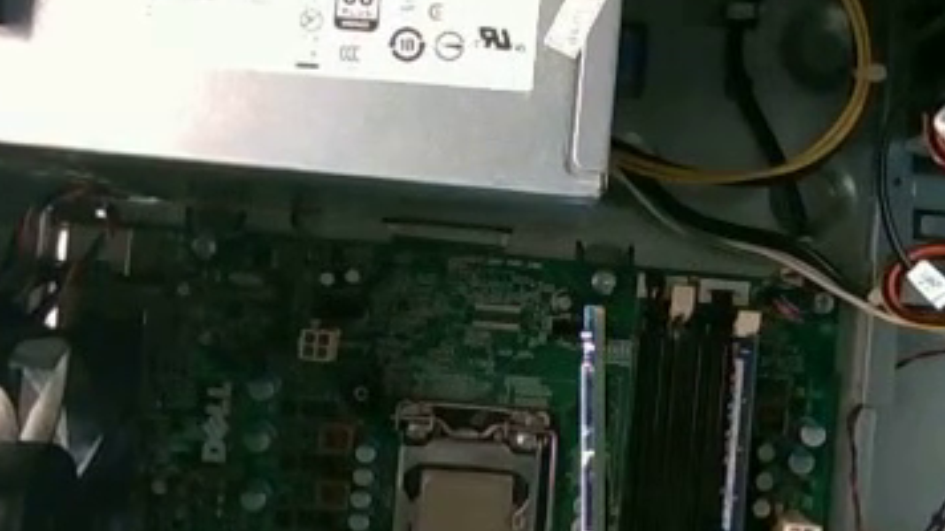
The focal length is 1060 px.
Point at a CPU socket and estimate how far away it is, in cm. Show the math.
Location: (476, 465)
Opposite edges: (397, 505), (540, 512)
Size in the image = sqrt((540 - 397)**2 + (512 - 505)**2) = 143 px
Actual size ~ 4.6 cm
Distance from the camera = focal length * actual size / size in the image = 1060 * 4.6 / 143 = 34.1 cm
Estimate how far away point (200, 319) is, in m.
0.343
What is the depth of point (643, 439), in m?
0.340
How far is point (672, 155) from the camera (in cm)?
35.7
